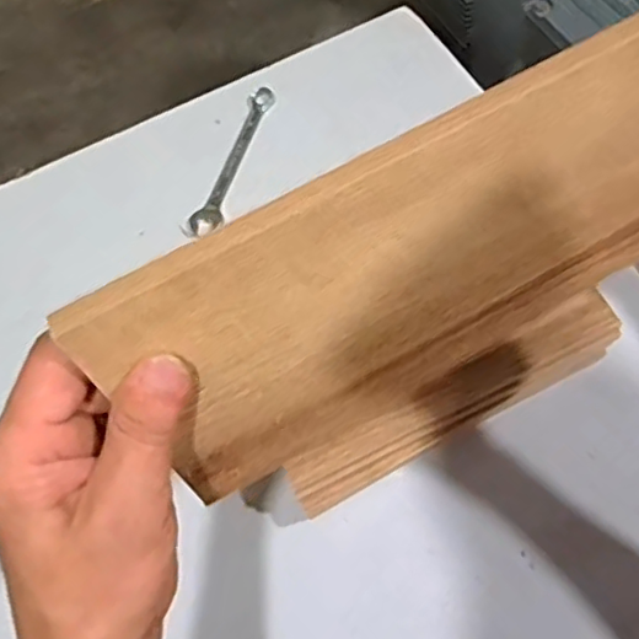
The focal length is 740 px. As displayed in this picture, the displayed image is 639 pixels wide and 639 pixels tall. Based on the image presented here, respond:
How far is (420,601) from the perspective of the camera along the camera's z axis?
61.3 centimetres

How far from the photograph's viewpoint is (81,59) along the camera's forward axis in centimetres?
236.7

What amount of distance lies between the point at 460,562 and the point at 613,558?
126 millimetres

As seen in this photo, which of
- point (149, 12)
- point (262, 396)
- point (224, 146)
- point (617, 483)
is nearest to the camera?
point (262, 396)

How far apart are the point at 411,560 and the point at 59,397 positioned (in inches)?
16.65

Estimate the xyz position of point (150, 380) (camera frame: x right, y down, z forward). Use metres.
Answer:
(-0.060, 0.021, 0.272)

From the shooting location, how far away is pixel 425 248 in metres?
0.299

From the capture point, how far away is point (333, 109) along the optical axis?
86.2 centimetres

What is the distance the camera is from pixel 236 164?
80.9 centimetres

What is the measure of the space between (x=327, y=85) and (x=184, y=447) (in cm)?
64.4

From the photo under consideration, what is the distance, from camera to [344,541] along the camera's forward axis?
0.637m

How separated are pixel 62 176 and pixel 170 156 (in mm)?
115

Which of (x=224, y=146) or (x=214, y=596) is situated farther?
(x=224, y=146)

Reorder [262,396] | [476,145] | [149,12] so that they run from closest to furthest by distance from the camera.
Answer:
[476,145]
[262,396]
[149,12]

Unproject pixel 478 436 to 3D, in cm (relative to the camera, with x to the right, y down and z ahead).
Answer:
(14.1, 10.2, 65.2)

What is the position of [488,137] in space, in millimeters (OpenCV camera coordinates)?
(64, -69, 270)

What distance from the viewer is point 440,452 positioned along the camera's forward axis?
65.0cm

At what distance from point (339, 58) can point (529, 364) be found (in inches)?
18.86

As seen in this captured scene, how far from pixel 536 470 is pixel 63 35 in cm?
229.0

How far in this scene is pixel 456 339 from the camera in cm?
34.2

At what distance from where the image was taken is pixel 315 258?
11.03 inches

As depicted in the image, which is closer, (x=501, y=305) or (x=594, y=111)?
(x=594, y=111)

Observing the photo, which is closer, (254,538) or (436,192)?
(436,192)
